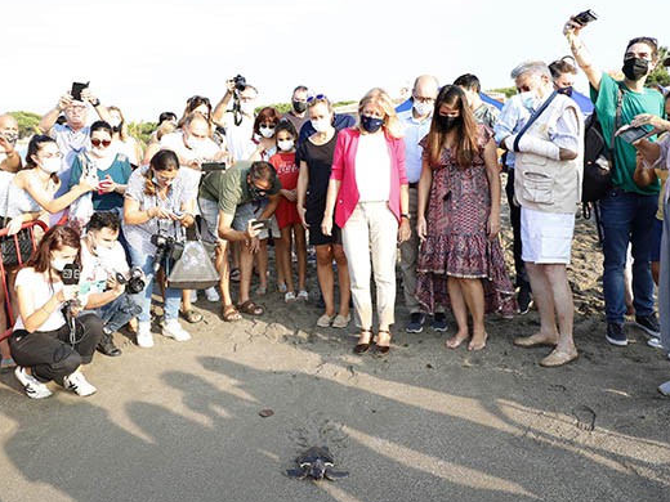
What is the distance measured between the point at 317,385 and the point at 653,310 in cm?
264

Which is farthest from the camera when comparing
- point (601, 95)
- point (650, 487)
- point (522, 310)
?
point (522, 310)

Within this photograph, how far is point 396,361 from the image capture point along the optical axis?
14.9ft

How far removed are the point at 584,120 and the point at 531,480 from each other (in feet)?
8.72

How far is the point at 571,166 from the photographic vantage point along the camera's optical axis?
4.25 m

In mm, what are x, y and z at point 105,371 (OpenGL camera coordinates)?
(-1669, -874, -4509)

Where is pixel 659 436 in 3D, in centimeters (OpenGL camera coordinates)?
(172, -99, -337)

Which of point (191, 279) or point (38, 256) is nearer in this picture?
point (38, 256)

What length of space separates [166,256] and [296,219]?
1.43 m

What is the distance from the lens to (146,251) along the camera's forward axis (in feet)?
16.3

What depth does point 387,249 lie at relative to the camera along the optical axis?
461 centimetres

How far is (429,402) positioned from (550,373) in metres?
0.91

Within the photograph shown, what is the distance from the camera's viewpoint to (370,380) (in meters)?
4.26

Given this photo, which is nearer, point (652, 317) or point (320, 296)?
point (652, 317)

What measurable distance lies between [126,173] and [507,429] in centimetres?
364

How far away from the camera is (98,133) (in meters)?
5.08

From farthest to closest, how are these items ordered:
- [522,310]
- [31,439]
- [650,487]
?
[522,310] → [31,439] → [650,487]

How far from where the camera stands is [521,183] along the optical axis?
438 cm

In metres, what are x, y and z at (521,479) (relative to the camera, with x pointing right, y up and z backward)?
(0.90, -1.11, -3.06)

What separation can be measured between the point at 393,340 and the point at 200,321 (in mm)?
1737

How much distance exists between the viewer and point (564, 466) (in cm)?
315

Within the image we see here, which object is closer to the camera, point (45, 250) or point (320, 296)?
point (45, 250)

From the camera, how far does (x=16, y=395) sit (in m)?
4.15
